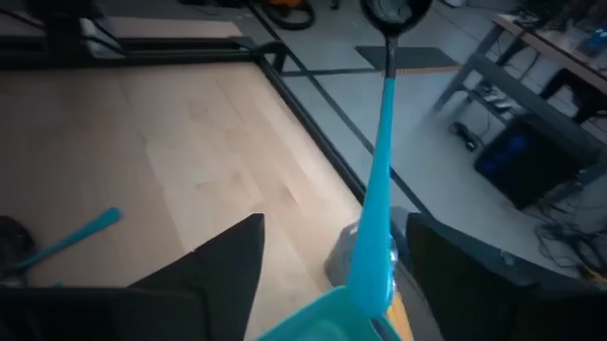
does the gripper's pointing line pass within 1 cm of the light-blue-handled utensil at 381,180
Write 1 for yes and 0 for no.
0
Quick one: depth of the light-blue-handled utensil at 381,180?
14 cm
